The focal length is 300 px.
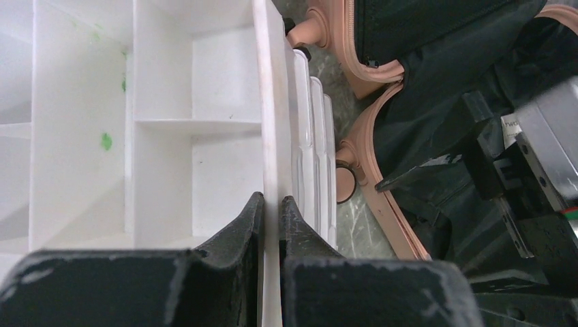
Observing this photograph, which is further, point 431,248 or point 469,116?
point 431,248

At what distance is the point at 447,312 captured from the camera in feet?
0.099

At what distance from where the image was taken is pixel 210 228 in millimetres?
231

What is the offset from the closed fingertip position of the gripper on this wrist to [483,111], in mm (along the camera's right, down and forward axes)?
(123, -50, 26)

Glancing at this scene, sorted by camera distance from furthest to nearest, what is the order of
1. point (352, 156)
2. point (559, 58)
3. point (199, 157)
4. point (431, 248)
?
point (559, 58) → point (431, 248) → point (352, 156) → point (199, 157)

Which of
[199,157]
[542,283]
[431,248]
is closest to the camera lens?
[542,283]

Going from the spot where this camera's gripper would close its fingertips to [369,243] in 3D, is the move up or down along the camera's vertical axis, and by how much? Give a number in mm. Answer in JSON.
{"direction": "down", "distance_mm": 102}

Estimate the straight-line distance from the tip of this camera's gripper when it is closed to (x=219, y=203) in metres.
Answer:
0.093

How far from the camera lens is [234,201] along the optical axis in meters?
0.223

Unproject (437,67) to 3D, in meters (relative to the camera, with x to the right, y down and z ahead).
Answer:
(0.179, -0.118, 0.351)

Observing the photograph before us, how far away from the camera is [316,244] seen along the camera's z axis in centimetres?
8.4

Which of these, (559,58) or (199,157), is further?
(559,58)

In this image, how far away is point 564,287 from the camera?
16.0cm

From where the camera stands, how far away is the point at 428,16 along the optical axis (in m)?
0.319

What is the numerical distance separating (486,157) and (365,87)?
0.242 meters

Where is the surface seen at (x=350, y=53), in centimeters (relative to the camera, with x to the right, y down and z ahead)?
(5.7, -10.3, 26.9)

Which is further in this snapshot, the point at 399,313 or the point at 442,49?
the point at 442,49

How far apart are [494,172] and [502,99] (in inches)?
15.20

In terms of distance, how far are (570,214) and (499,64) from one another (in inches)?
17.79

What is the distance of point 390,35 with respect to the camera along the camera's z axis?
31.1cm

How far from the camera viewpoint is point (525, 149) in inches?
6.74

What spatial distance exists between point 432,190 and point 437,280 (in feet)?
1.535

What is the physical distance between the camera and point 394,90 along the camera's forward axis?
0.346m

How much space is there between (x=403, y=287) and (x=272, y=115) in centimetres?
10.9

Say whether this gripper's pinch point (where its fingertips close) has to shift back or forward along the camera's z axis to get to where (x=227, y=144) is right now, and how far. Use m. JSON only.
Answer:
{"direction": "forward", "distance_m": 0.075}

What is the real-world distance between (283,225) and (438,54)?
0.328 metres

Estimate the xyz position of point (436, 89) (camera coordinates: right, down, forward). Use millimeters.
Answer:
(210, -107, 413)
